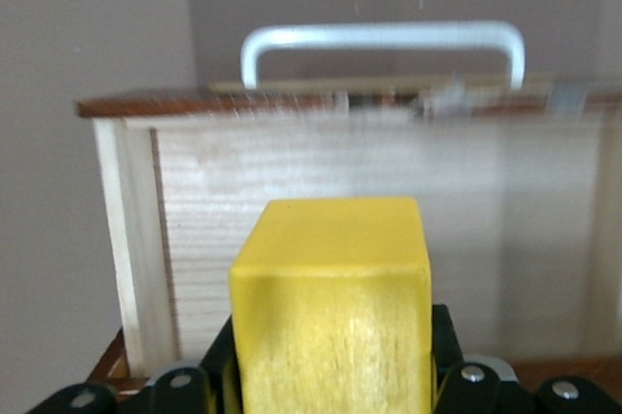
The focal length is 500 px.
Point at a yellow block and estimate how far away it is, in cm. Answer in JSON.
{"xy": [330, 313], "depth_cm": 12.4}
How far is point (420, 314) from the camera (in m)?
0.123
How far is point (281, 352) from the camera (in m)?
0.126
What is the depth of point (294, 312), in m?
0.124
